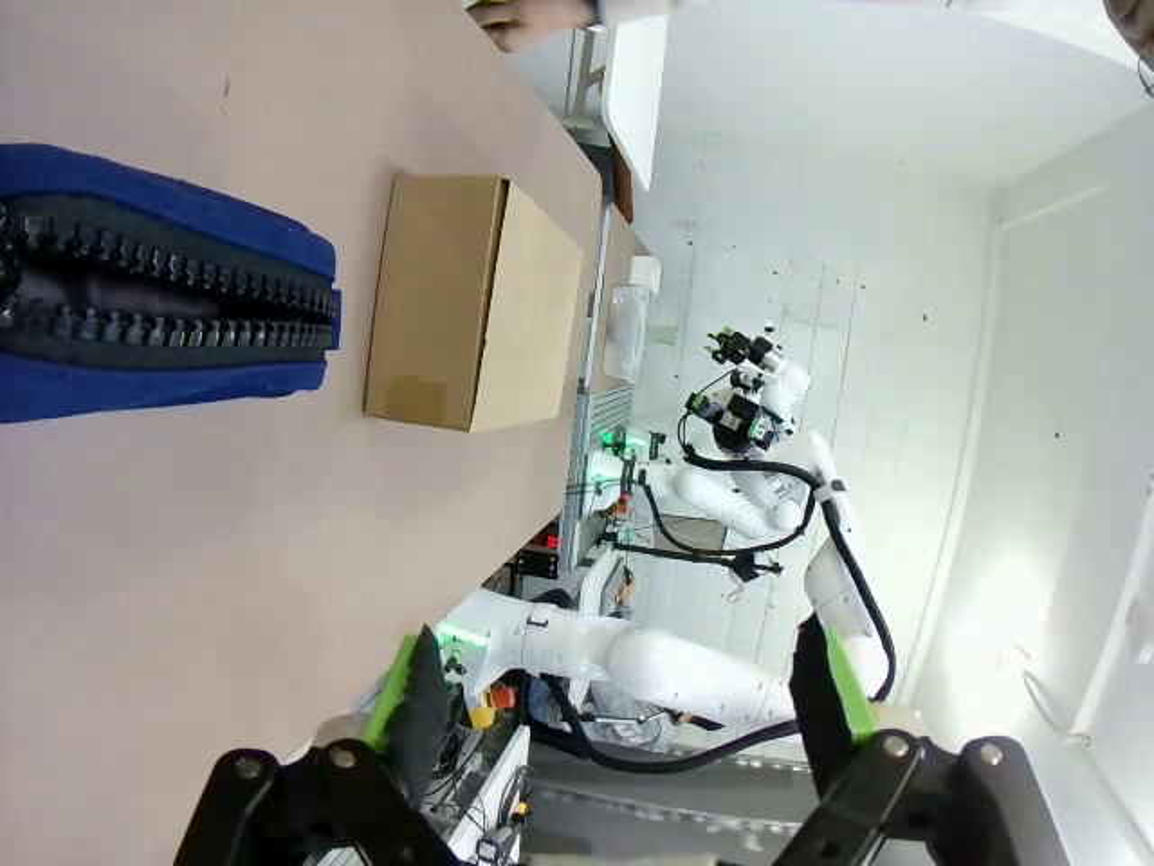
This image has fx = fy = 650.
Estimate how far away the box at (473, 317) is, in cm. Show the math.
Actual size ≈ 17.6 cm
Opposite edges: (458, 428), (494, 178)
Size in pixels = √((494 − 458)² + (428 − 178)²) = 253 px
Depth = focal length × actual size ÷ size in pixels = 650 × 17.6 ÷ 253 = 45.2 cm
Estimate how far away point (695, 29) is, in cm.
200.3
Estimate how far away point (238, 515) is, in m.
0.343
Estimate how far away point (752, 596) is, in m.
3.638
